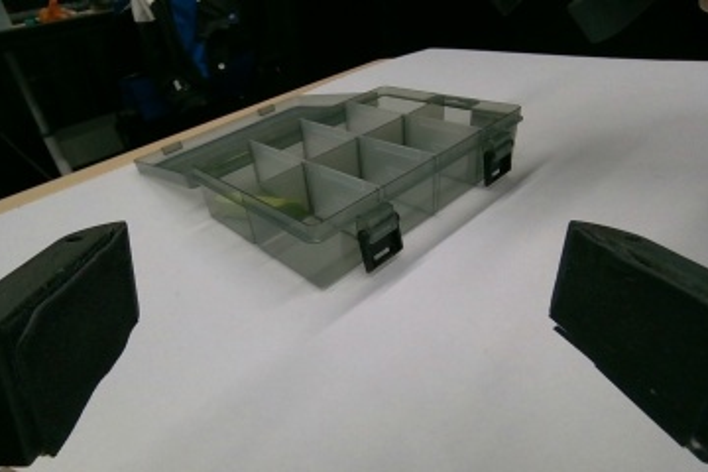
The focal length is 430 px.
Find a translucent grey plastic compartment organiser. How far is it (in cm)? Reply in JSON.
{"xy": [325, 174], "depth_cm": 25.8}
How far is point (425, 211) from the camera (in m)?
0.27
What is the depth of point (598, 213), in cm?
25.8
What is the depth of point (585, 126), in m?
0.37
